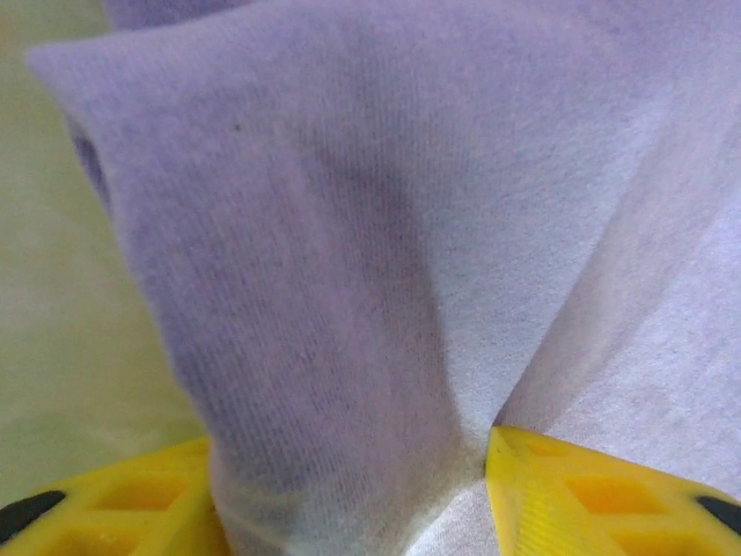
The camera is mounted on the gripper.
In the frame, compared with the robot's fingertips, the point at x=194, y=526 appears lower.
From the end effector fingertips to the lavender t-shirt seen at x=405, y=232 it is 4.0cm.
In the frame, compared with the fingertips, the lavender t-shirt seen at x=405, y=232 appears higher.
